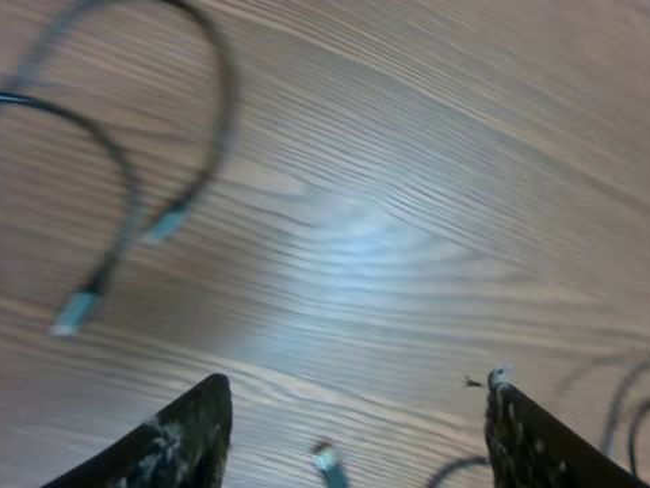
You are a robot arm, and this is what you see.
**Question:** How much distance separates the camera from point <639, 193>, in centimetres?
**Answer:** Approximately 34.0 centimetres.

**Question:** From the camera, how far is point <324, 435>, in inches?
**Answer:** Its depth is about 11.8 inches.

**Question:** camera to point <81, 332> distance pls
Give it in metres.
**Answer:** Looks like 0.272 metres.

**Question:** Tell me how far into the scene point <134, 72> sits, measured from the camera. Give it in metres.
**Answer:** Depth: 0.272 metres.

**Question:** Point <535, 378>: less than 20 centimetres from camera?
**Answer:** nope

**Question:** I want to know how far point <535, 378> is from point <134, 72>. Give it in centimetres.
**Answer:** They're about 35.0 centimetres apart.

